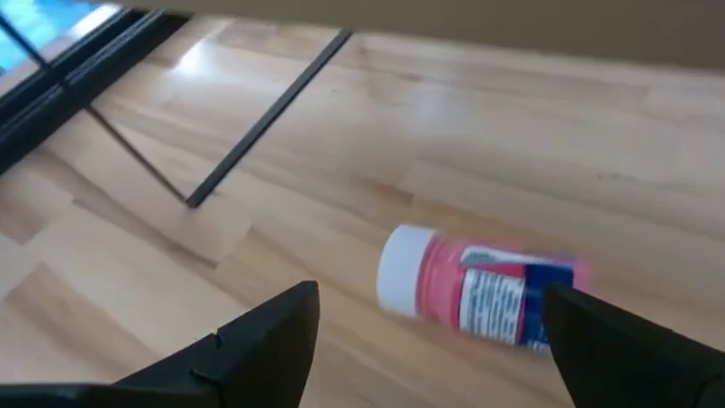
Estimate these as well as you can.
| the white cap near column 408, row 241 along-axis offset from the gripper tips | 6.7 cm |
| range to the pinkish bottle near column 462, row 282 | 15.9 cm |
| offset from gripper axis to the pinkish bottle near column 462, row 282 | right 1.5 cm, down 2.0 cm |
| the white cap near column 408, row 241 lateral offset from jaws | left 0.5 cm |
